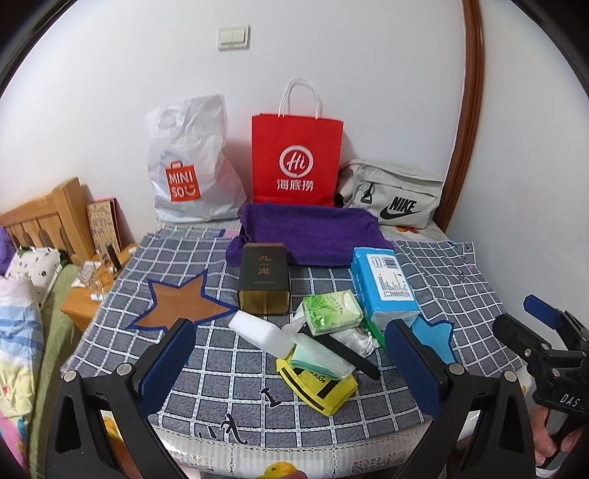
farther item, the blue tissue pack at (382, 283) vs the green tissue pack at (331, 311) ... the blue tissue pack
the green tissue pack at (331, 311) grip opening ... 5.6 centimetres
Distance (the green tissue pack at (331, 311), the black strap at (342, 352)) ... 6.0 centimetres
